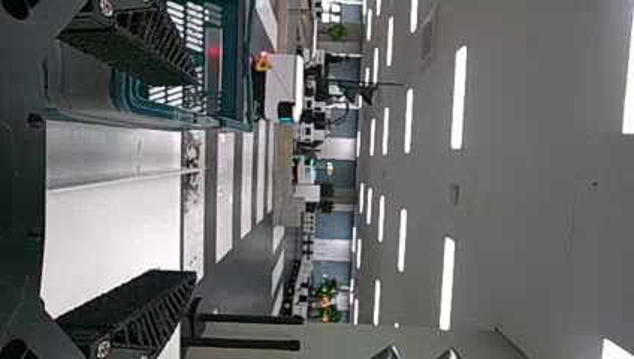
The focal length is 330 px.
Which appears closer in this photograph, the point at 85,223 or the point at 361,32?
the point at 85,223

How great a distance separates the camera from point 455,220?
13.357 ft

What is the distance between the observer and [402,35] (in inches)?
281.79

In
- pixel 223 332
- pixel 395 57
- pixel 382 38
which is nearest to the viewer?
pixel 223 332

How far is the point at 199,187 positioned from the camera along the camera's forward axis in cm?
264.9

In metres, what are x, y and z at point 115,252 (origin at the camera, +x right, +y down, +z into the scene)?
(-0.264, 0.097, 0.422)

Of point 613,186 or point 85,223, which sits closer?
point 85,223

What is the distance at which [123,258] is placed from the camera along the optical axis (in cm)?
43.9

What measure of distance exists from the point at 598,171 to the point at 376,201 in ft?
25.278

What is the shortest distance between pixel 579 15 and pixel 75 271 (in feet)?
9.841

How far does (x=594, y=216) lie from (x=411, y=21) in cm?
560.3

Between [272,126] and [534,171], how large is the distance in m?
4.471

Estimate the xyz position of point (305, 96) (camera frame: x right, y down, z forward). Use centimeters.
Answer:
(-31.1, -223.0, 886.9)

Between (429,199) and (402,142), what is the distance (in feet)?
6.980

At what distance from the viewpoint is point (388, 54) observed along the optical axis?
335.18 inches

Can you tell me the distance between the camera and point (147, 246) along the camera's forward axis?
49.9 centimetres

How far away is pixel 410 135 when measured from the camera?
6.338 m

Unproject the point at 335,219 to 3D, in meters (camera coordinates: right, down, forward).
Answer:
(0.737, 1.640, 12.940)

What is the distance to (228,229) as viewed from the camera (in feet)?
11.468

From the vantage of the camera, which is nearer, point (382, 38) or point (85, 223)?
point (85, 223)

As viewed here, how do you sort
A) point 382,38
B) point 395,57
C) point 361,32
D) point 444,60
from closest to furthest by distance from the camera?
point 444,60
point 395,57
point 382,38
point 361,32

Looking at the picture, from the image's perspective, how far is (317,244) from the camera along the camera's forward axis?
13.083m

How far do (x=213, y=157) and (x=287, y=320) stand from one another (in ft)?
5.102
